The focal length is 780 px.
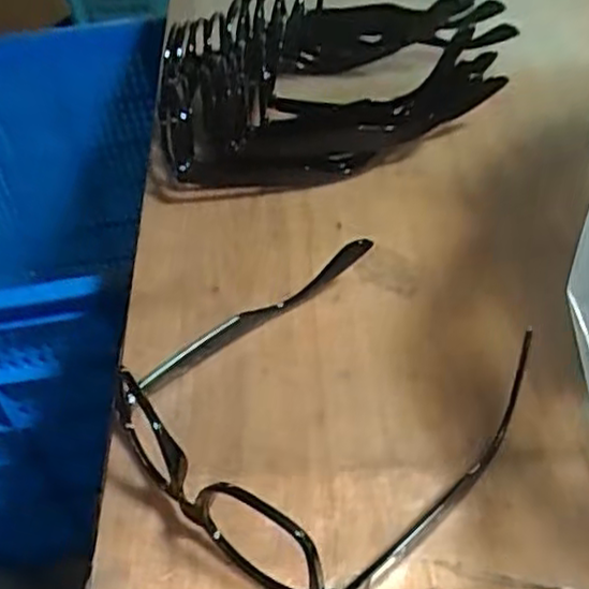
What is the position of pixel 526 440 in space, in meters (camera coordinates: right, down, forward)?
(0.101, 0.064, 0.336)

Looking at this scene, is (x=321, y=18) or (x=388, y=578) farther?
(x=321, y=18)

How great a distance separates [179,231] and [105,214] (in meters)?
0.533

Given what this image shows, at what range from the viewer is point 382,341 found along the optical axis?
391 mm

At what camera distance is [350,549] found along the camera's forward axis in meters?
0.306

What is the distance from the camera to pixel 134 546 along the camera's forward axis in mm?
312

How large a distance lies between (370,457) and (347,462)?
0.035ft

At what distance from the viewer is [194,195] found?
0.486 m

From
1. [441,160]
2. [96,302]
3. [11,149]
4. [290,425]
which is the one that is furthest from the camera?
[11,149]

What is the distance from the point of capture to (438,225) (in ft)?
1.486

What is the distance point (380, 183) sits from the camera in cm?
49.1

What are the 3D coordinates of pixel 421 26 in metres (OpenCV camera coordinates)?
(0.092, -0.193, 0.577)

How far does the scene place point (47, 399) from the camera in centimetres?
64.0

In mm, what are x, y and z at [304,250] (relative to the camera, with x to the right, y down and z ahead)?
(5, -24, 436)

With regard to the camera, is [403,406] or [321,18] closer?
[403,406]

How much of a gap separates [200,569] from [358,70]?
1.304 feet

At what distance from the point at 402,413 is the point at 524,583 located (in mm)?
95

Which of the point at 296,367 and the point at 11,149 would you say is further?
the point at 11,149

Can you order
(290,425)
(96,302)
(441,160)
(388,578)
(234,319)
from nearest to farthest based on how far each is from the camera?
1. (388,578)
2. (290,425)
3. (234,319)
4. (441,160)
5. (96,302)

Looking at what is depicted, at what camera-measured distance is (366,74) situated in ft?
1.926

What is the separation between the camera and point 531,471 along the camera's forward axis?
1.071 feet

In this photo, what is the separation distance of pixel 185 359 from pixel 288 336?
0.053m

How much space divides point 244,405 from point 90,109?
610mm
